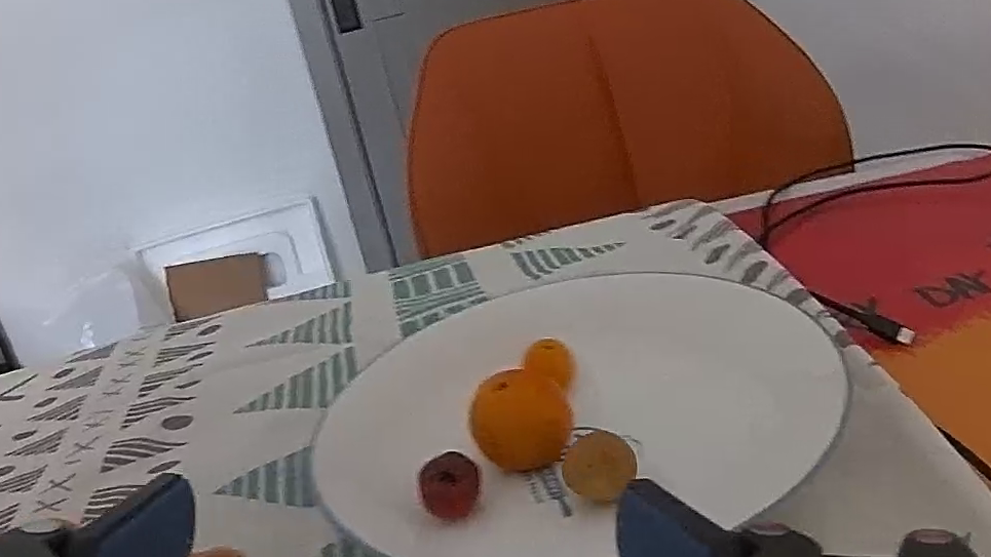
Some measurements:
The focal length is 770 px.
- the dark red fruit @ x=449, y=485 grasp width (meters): 0.023
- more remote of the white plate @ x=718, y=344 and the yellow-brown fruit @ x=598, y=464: white plate
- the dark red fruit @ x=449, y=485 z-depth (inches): 10.8
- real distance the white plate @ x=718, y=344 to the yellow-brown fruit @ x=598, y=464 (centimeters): 9.1
